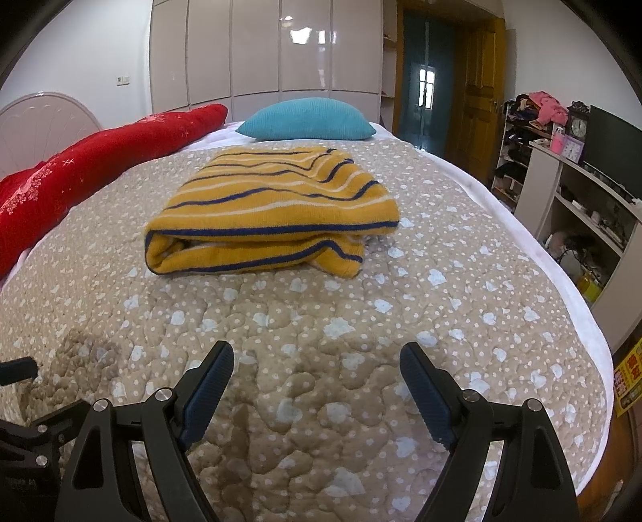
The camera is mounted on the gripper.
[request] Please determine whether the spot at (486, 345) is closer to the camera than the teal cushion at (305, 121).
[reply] Yes.
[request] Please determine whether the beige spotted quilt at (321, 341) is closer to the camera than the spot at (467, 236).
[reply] Yes.
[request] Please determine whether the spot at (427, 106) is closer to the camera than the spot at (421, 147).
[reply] Yes.
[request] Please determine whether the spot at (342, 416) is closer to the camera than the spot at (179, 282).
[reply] Yes.
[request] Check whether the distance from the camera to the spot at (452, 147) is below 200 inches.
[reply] Yes.
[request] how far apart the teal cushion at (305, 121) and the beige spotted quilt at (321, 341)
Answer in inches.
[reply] About 27.9 inches.
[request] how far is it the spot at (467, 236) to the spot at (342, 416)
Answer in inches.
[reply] About 8.4 inches.
